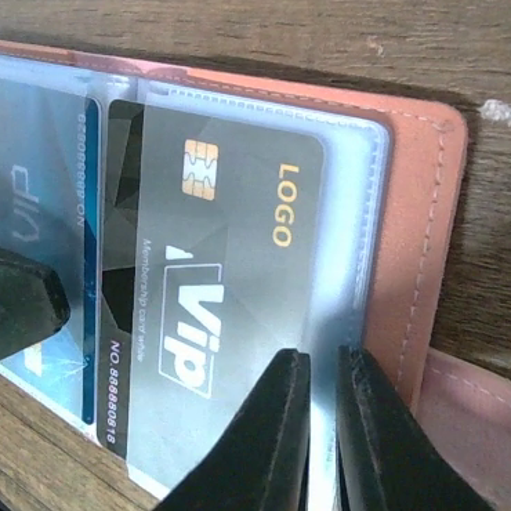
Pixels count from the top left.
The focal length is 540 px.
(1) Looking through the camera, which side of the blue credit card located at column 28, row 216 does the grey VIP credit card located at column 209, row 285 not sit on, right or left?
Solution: left
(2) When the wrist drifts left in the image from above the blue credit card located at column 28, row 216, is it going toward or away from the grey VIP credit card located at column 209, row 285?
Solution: away from
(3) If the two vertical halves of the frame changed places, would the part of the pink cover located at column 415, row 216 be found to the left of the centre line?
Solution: yes
